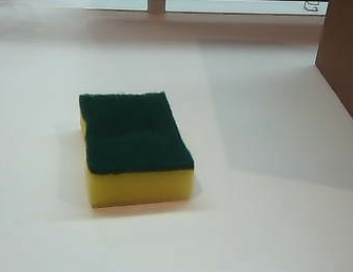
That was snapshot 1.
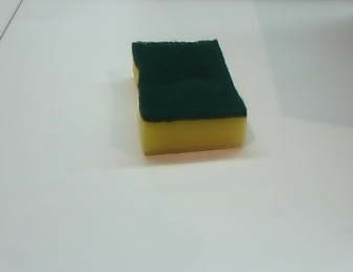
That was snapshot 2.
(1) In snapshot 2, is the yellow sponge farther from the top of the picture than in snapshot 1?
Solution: no
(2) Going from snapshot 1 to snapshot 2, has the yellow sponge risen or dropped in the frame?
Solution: risen
